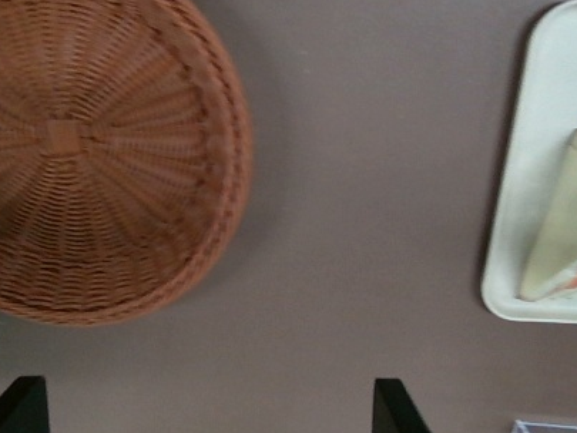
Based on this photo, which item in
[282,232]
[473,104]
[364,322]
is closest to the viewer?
[473,104]

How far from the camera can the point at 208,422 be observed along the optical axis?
0.547 metres

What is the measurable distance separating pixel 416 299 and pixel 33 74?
1.216 feet

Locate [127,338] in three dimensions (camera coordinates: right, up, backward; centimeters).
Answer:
(-15.1, -11.4, -51.0)

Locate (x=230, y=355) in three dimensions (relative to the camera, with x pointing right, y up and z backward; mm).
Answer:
(-55, -130, -519)

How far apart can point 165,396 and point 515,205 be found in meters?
0.364

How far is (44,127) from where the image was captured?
1.394 ft

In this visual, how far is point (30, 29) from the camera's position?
1.305 feet

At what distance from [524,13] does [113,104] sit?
31.7cm

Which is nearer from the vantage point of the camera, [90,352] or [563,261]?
[563,261]

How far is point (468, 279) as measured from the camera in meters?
0.495

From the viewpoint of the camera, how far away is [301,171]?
1.496 feet

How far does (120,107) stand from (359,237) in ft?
0.735

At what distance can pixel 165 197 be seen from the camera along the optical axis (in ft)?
1.471

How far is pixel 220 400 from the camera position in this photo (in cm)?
53.7

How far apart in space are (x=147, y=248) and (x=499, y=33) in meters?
0.323

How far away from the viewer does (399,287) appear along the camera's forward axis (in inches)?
19.53

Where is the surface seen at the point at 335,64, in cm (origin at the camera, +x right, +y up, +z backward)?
(3.6, 11.7, -42.6)

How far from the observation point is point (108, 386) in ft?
1.739

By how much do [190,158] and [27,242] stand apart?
0.161 metres

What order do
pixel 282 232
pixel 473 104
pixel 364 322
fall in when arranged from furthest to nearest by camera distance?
pixel 364 322, pixel 282 232, pixel 473 104

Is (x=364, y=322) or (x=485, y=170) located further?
(x=364, y=322)
